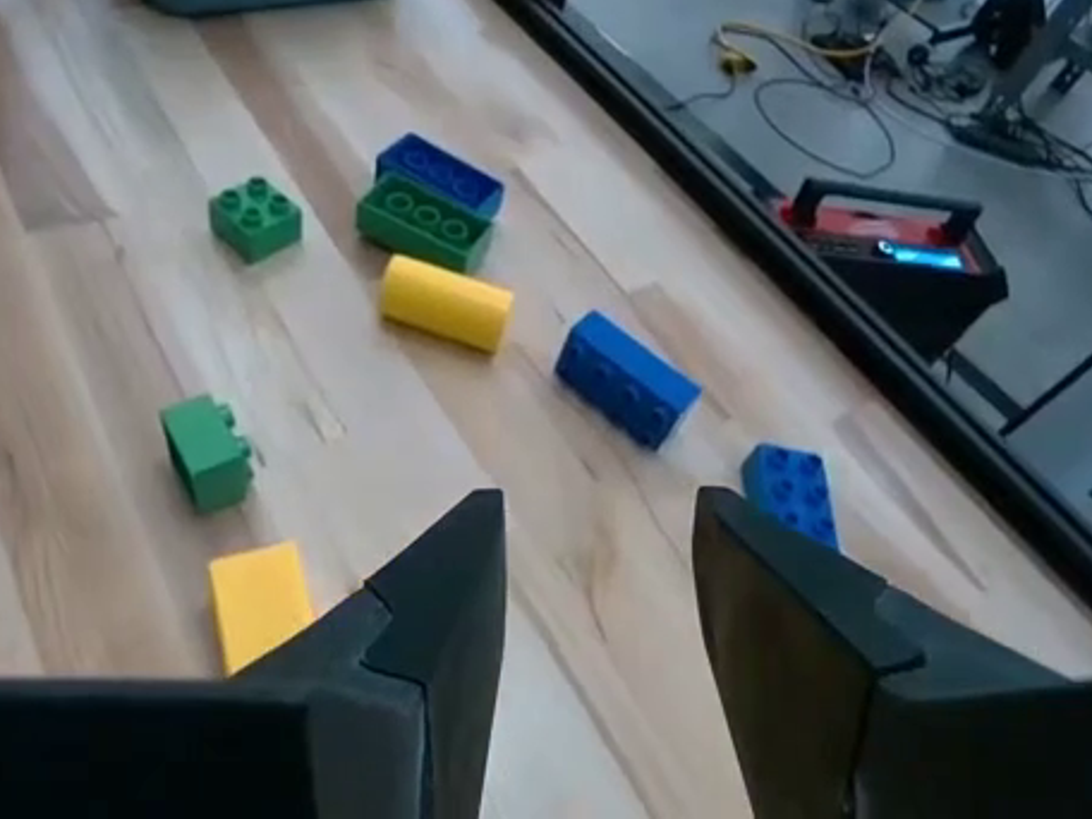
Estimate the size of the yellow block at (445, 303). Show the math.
Real size ≈ 6.0 cm
Endpoints: (383, 283), (506, 324)
Size in the image = √((506 - 383)² + (324 - 283)²) = 130 px
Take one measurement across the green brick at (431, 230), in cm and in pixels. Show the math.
Real size ≈ 7.0 cm
Endpoints: (364, 197), (482, 256)
Size in the image = √((482 - 364)² + (256 - 197)²) = 132 px
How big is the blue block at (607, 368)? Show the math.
Real size ≈ 6.2 cm
Endpoints: (567, 338), (676, 420)
Size in the image = √((676 - 567)² + (420 - 338)²) = 136 px
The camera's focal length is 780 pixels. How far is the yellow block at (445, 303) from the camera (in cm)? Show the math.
Depth = focal length × real size / size in the image = 780 × 6.0 / 130 = 36.0 cm
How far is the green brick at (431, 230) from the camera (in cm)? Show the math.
Depth = focal length × real size / size in the image = 780 × 7.0 / 132 = 41.4 cm
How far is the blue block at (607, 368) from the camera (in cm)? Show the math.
Depth = focal length × real size / size in the image = 780 × 6.2 / 136 = 35.6 cm
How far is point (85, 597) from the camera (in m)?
0.27
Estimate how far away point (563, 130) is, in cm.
51.2
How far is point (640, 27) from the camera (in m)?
2.65
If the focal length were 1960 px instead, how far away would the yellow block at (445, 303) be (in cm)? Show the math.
Depth = focal length × real size / size in the image = 1960 × 6.0 / 130 = 90.5 cm
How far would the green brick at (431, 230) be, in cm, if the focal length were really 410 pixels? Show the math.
Depth = focal length × real size / size in the image = 410 × 7.0 / 132 = 21.7 cm
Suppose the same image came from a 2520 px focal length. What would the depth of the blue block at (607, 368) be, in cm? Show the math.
Depth = focal length × real size / size in the image = 2520 × 6.2 / 136 = 114.9 cm
